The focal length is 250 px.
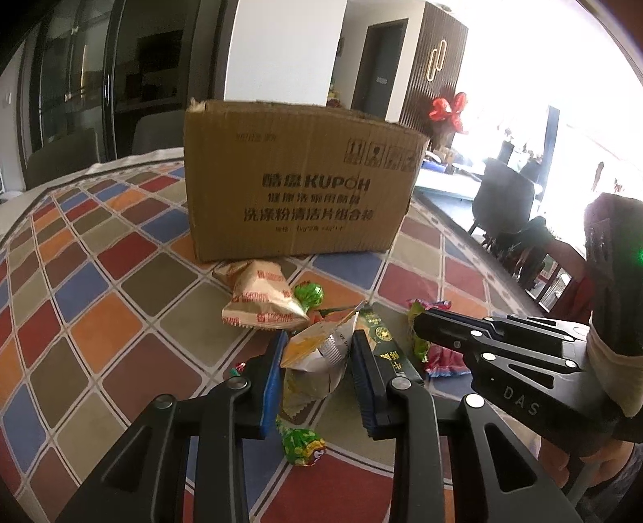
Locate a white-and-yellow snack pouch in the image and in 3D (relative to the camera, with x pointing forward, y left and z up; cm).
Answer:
(317, 359), at (9.9, 0.1, -4.1)

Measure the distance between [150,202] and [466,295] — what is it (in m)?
0.477

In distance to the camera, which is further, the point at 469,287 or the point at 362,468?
the point at 469,287

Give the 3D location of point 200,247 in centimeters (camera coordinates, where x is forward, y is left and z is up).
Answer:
(22.2, 11.7, 1.5)

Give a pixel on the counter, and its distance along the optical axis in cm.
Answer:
(118, 314), 17.0 cm

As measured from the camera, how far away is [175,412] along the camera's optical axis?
0.058 meters

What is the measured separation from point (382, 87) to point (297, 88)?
6.830 ft

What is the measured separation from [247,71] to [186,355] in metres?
1.415

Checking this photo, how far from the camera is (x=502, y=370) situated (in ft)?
0.277

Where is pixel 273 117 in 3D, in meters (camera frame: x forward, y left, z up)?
(0.164, 0.035, 0.109)

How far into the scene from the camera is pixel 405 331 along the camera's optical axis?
21.7 cm

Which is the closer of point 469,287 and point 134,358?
point 134,358

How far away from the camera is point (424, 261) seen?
312 millimetres

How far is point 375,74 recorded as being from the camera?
2.668 metres

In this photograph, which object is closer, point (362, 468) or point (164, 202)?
point (362, 468)

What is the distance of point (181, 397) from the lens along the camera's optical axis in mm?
135

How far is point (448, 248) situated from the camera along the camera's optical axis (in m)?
0.356

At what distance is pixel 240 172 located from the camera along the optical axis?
186 mm

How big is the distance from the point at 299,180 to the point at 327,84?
140.2 centimetres
